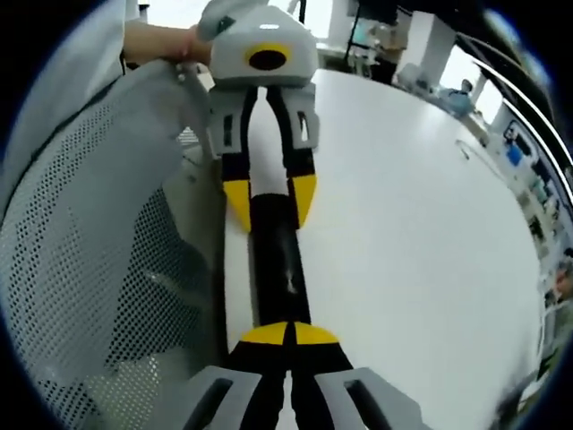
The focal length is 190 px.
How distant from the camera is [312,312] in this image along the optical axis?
0.467 ft

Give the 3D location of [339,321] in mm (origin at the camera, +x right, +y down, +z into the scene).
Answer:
(43, 74, 140)

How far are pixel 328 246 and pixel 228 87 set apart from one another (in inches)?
6.38

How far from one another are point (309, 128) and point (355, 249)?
11.6cm

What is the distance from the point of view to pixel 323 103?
1.050 ft

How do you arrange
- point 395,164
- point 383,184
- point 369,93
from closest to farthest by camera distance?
point 383,184
point 395,164
point 369,93

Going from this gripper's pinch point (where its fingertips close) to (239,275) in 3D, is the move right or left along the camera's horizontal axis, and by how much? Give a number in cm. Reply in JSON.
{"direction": "left", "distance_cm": 5.1}

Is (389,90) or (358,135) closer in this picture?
(358,135)

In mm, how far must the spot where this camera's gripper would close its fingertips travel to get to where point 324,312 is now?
26

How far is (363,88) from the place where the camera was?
1.428ft

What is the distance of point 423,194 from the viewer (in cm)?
22.1

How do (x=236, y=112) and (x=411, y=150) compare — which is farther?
(x=411, y=150)

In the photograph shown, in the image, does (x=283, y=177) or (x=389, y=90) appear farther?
(x=389, y=90)

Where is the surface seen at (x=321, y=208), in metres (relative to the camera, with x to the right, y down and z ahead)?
(0.035, -0.024, 0.190)

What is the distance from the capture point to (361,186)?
21.1cm

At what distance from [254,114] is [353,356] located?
35.1 centimetres

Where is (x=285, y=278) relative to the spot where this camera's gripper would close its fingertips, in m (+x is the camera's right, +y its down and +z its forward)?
(-0.013, -0.022, 0.004)

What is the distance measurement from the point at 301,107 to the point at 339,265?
5.49 inches

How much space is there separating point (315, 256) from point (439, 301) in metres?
0.154

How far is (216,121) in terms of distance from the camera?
12.3cm

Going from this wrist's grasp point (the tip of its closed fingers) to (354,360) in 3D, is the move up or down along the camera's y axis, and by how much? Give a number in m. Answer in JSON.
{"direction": "down", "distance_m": 0.052}

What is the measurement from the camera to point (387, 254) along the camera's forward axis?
171 millimetres

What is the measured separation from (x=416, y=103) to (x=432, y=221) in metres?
0.662

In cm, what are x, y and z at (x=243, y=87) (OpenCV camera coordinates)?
(-3.5, -11.3, 11.4)

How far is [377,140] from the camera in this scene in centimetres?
27.1

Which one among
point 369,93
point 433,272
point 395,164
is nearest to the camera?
point 433,272

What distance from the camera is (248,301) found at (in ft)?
0.464
